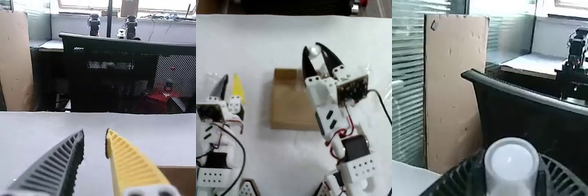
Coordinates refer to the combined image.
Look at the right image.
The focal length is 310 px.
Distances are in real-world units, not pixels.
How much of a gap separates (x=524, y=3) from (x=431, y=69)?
1206 mm

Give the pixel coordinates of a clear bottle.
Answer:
(510,179)

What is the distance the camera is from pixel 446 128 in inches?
63.52

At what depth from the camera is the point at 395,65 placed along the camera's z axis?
4.058 ft

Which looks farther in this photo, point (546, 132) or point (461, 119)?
point (461, 119)

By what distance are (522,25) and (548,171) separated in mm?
2400

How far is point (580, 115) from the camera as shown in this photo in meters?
0.563

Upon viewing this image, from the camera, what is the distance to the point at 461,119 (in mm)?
1729

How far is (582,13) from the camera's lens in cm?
279.5

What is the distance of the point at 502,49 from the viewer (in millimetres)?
2172

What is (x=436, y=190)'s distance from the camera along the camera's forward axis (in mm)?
104

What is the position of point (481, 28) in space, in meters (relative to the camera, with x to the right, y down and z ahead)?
(-0.047, -0.381, 1.760)

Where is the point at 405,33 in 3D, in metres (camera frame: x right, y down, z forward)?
(-0.323, -0.247, 1.260)

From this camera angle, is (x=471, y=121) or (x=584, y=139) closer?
(x=584, y=139)

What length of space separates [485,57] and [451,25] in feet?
1.376

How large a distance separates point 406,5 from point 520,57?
150.4 cm

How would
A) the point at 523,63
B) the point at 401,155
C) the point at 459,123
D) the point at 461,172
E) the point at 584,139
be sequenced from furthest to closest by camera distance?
the point at 523,63
the point at 459,123
the point at 401,155
the point at 584,139
the point at 461,172

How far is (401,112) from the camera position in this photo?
4.349 feet
